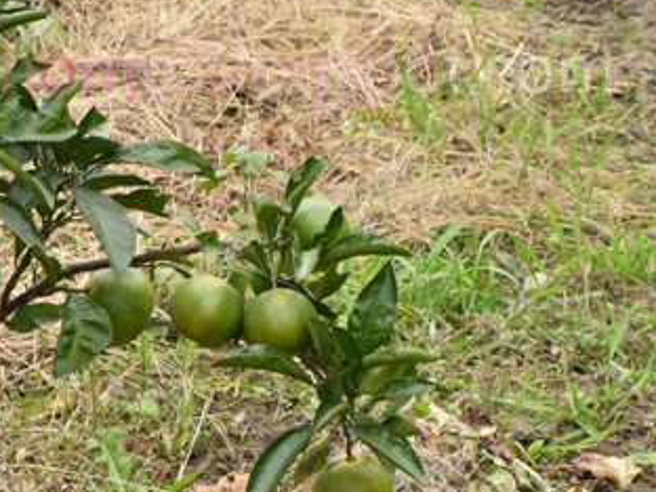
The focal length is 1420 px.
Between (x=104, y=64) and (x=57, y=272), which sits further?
(x=104, y=64)

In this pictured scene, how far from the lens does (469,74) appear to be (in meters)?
3.70

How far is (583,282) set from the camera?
307 centimetres

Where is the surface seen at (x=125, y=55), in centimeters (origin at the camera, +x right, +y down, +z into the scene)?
(-53, -50, 370)

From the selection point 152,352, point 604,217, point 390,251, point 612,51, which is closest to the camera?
point 390,251

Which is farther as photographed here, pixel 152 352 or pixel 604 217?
pixel 604 217

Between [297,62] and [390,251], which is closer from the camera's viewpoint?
[390,251]

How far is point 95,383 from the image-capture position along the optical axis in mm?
2654

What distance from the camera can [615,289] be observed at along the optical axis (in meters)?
3.10

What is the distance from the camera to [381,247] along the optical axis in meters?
1.45

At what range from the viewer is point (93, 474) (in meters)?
2.46

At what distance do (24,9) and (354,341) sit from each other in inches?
20.2

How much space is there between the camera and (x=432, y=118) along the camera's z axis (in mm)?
3494

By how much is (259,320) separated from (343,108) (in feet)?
7.12

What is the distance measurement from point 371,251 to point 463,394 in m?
1.35

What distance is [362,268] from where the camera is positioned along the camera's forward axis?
118 inches

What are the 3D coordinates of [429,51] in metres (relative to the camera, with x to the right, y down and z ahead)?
(0.27, -0.51, 3.79)

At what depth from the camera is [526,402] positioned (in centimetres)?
274

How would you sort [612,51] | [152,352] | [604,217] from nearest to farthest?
1. [152,352]
2. [604,217]
3. [612,51]

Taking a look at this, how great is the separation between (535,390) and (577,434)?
0.15 metres

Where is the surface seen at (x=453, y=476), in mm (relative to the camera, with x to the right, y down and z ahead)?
(213, 399, 2559)

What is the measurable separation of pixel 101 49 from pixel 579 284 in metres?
1.41

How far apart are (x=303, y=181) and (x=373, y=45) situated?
7.65 feet
